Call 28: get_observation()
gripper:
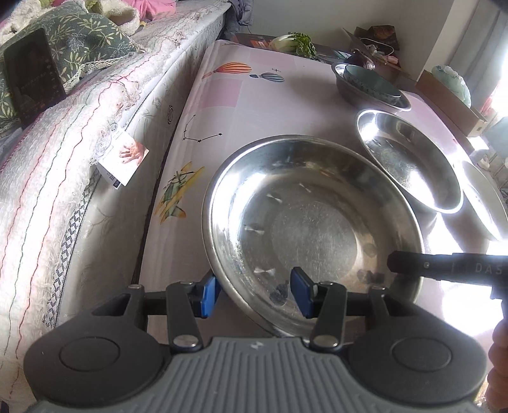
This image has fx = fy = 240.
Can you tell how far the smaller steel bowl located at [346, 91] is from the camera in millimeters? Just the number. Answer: 347
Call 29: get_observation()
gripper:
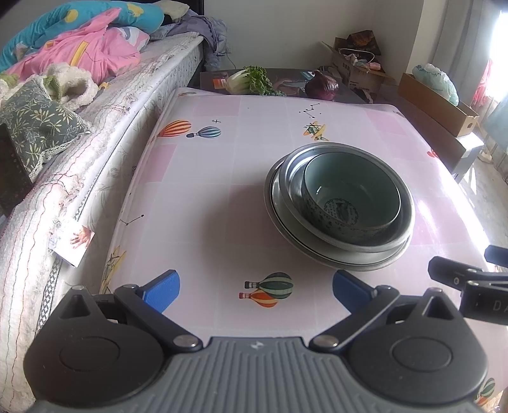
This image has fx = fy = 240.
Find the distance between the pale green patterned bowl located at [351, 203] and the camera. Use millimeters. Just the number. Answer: 287
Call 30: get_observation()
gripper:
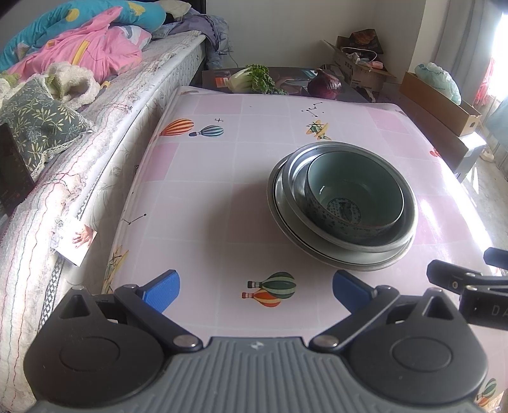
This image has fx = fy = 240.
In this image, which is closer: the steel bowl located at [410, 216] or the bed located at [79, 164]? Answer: steel bowl
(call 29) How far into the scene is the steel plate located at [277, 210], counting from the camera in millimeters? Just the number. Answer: 249
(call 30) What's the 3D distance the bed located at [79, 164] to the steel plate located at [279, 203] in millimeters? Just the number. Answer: 298
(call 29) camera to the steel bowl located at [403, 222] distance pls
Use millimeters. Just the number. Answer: 235
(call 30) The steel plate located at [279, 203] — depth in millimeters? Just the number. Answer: 250
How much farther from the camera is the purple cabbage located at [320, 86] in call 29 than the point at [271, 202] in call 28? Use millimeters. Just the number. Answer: 393
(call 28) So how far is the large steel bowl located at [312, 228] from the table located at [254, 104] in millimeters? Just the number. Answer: 215
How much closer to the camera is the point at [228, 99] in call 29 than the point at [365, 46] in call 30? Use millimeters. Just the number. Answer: 761
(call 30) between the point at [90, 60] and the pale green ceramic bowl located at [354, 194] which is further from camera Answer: point at [90, 60]
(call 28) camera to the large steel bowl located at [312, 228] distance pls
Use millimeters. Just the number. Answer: 185
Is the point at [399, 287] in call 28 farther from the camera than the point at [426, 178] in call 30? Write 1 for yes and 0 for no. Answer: 0
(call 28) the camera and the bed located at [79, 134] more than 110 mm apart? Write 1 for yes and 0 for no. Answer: 1
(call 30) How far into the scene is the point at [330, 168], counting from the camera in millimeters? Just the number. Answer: 275
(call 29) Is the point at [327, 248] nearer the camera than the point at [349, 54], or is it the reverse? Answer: point at [327, 248]
